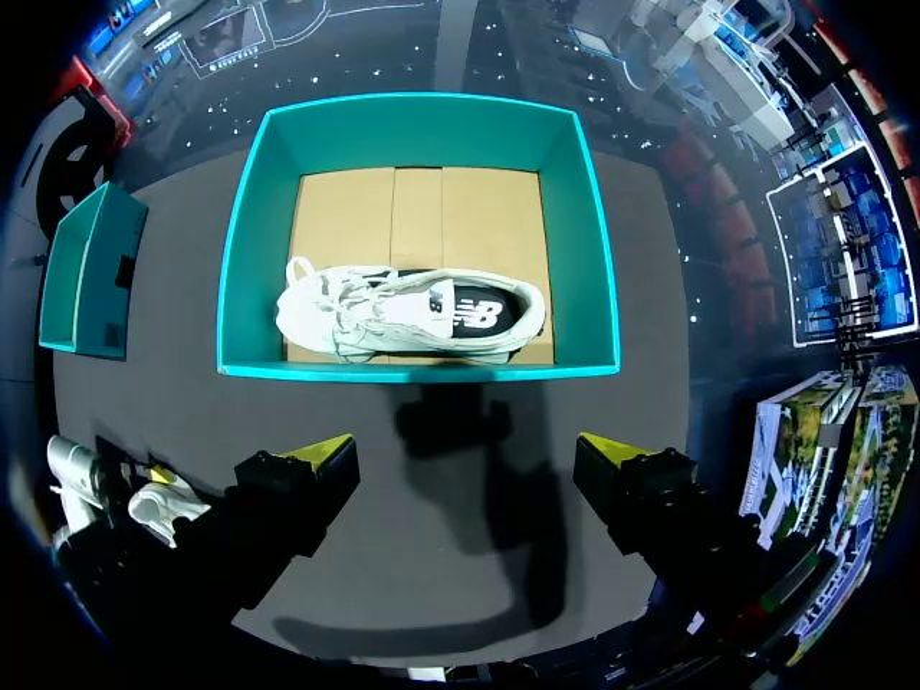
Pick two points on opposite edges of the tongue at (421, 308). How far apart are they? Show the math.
Physical span ≈ 6.5 cm
Edges: (381, 308), (453, 308)
Span in pixels = 453 - 381 = 72 px
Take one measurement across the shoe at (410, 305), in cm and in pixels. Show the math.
Physical span ≈ 7.4 cm
Edges: (407, 354), (413, 272)
Span in pixels = √((413 - 407)² + (354 - 272)²) = 82 px
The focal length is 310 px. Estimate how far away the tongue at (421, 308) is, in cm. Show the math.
Depth = focal length × physical span / span in pixels = 310 × 6.5 / 72 = 28.0 cm
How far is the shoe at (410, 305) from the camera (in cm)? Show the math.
Depth = focal length × physical span / span in pixels = 310 × 7.4 / 82 = 28.0 cm
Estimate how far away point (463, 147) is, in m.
0.349
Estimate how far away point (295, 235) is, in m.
0.353
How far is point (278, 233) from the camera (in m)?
0.315
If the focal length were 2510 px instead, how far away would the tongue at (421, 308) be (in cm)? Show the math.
Depth = focal length × physical span / span in pixels = 2510 × 6.5 / 72 = 226.6 cm
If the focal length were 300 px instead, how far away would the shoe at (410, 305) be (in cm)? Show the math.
Depth = focal length × physical span / span in pixels = 300 × 7.4 / 82 = 27.1 cm
